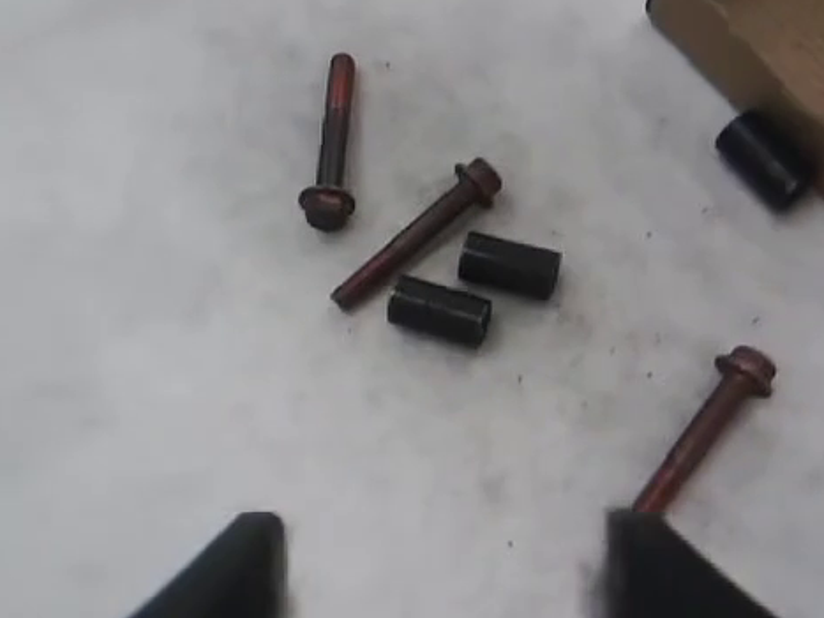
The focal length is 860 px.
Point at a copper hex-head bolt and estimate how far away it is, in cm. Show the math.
Pixel: (475, 186)
Edges: (351, 310), (491, 168)
Size in pixels = √((491 - 351)² + (310 - 168)²) = 199 px
True size ≈ 7.2 cm
Depth = focal length × true size / size in pixels = 860 × 7.2 / 199 = 31.1 cm
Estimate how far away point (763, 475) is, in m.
0.28
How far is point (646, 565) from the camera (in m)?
0.10
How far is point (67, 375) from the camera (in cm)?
31.5
